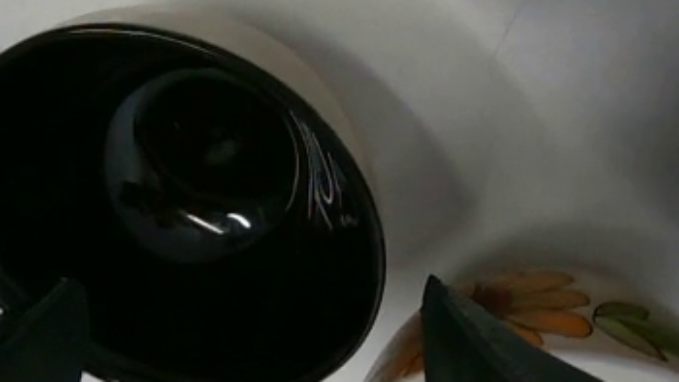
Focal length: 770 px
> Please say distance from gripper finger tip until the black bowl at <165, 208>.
90 mm
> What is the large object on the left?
It's a round, open container, like a cup or bowl, with a glossy black inside.
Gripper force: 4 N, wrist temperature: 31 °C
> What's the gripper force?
4 N
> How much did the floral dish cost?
I can't tell its price from the photo.
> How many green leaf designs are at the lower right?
There is one green leaf design there.
